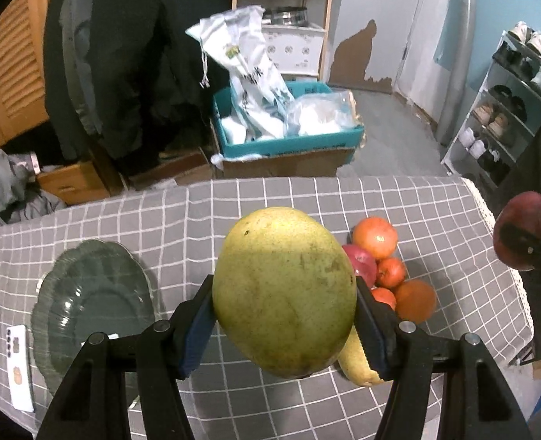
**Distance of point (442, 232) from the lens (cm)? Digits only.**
36.3

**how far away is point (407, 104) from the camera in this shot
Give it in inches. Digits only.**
58.1

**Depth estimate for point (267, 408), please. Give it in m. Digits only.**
0.201

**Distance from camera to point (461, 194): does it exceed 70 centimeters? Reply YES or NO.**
NO

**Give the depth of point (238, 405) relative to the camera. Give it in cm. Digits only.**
19.7

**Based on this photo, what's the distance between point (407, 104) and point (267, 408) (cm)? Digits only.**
198.9

